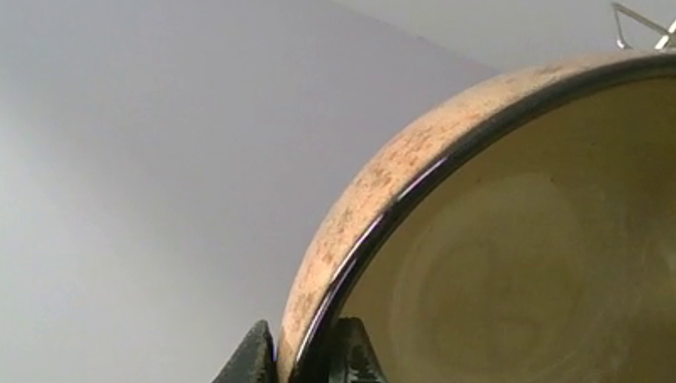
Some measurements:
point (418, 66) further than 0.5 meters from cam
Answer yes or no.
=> Yes.
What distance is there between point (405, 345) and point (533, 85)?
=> 7.6 centimeters.
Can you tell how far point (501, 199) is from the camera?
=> 16.6 centimeters.
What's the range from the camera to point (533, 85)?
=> 11.7 centimeters.
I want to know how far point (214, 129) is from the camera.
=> 60.9 centimeters.
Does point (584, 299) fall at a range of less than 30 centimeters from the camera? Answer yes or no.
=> Yes.
